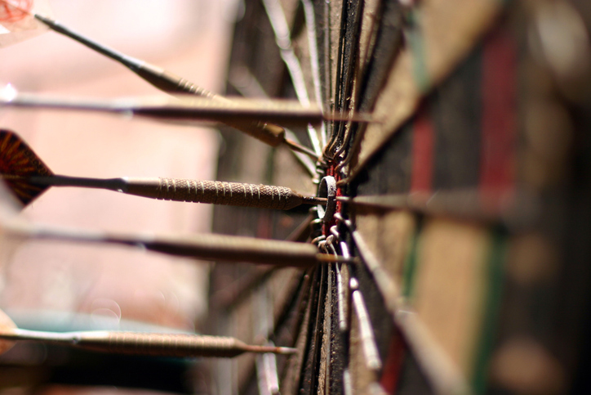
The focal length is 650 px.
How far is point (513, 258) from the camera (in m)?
0.12
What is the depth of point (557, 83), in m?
0.11
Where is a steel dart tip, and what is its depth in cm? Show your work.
Position in the image: (272, 350)
Opposite edges: (247, 348), (296, 351)
Size in the image = √((296 − 247)² + (351 − 348)²) = 49 px
True size ≈ 1.7 cm
Depth = focal length × true size ÷ size in the image = 650 × 1.7 ÷ 49 = 22.6 cm
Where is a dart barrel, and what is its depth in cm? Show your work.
Position in the image: (216, 192)
Opposite edges: (126, 186), (304, 200)
Size in the image = √((304 − 126)² + (200 − 186)²) = 179 px
True size ≈ 4.9 cm
Depth = focal length × true size ÷ size in the image = 650 × 4.9 ÷ 179 = 17.8 cm
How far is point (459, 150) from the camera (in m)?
0.13
